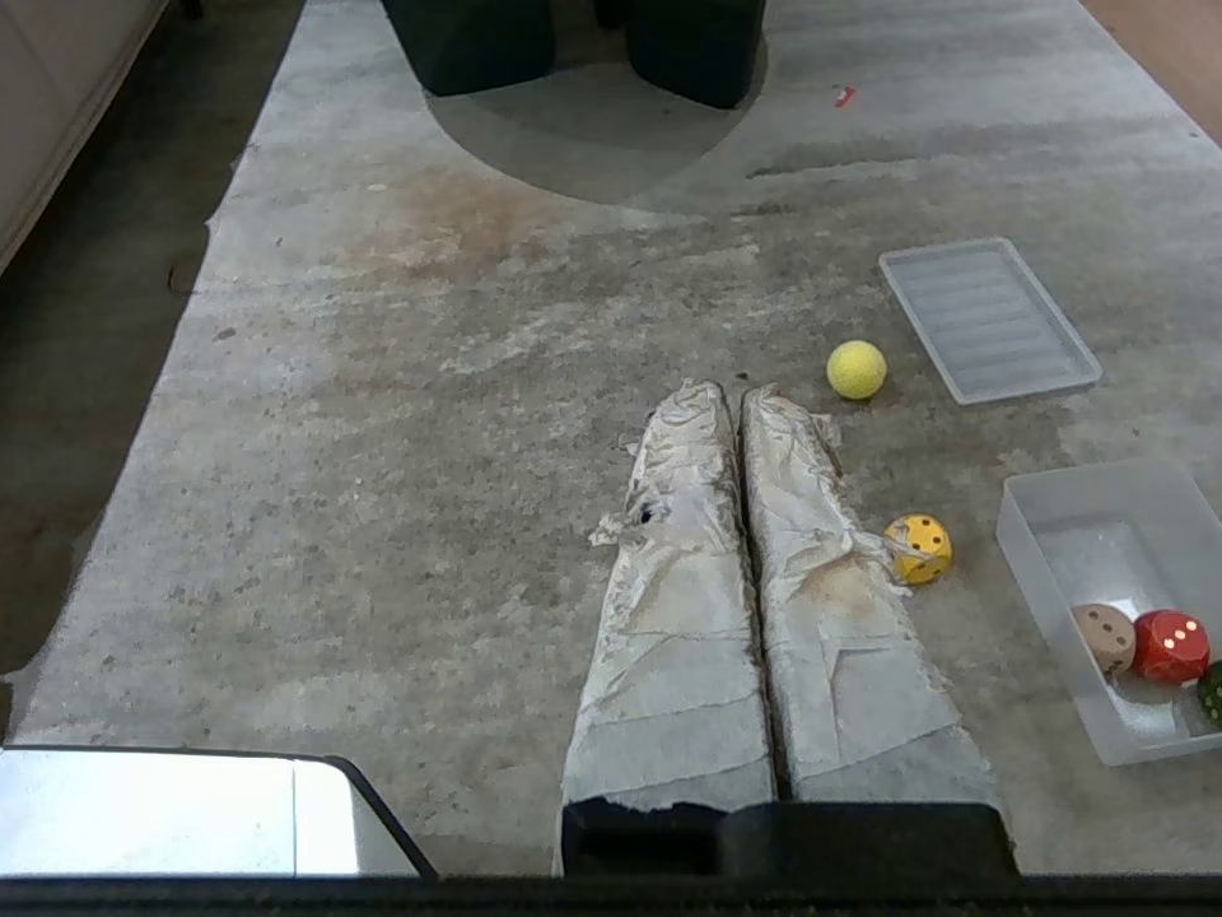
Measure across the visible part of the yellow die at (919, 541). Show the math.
Physical span ≈ 6.4 cm
Edge pixels: (912, 515), (930, 580)
Apparent span = √((930 − 912)² + (580 − 515)²) = 67 px
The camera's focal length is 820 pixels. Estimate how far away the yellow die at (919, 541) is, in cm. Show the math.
Depth = focal length × physical span / apparent span = 820 × 6.4 / 67 = 78.3 cm
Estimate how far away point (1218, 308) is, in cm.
102.4
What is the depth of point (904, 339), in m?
1.010
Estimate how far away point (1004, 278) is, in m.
1.067
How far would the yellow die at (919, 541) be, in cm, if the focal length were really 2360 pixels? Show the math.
Depth = focal length × physical span / apparent span = 2360 × 6.4 / 67 = 225.4 cm
